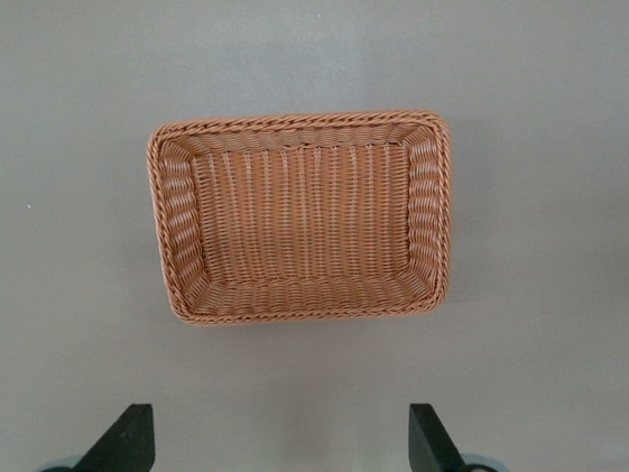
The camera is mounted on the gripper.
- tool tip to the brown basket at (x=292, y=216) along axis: 0.407 m
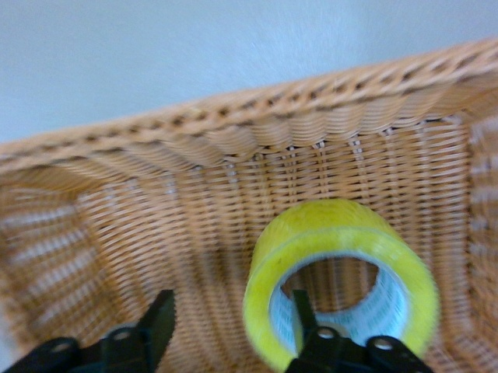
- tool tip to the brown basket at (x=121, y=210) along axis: 0.062 m
